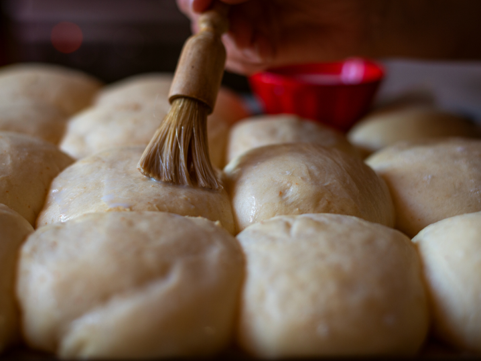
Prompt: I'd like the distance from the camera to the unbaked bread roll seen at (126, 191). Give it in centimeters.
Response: 23.8

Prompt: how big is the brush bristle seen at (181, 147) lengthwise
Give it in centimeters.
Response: 3.7

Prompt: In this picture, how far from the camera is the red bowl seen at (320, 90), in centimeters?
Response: 39.8

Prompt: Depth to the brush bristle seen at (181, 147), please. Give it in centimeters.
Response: 24.9

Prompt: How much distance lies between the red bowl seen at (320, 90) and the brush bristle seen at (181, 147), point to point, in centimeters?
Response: 17.6

